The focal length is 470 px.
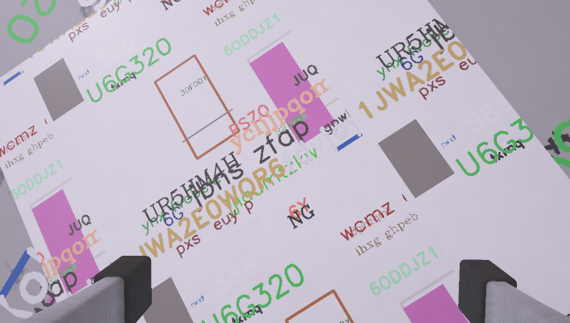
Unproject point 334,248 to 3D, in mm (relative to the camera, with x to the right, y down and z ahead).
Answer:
(20, 35, 190)

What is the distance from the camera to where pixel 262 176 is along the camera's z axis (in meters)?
0.202

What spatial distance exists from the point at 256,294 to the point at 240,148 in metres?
0.063

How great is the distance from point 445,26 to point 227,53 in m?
0.097

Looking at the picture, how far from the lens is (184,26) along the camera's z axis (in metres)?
0.225

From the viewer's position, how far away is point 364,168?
7.58 inches

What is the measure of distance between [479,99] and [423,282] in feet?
0.252

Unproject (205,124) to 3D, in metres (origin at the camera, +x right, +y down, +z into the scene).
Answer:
(-0.036, -0.017, 0.213)

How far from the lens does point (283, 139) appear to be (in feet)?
0.667

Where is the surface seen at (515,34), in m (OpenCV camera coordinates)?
(0.095, -0.052, 0.188)

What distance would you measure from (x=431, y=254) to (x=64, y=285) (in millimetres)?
161

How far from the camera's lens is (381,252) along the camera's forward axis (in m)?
0.185

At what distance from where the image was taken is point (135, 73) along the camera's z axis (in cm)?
22.7

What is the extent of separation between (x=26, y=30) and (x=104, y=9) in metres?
0.045

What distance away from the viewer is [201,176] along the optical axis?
8.24 inches

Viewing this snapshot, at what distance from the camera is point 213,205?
20.5 centimetres

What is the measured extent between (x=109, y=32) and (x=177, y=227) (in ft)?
0.343

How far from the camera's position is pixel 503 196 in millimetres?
178
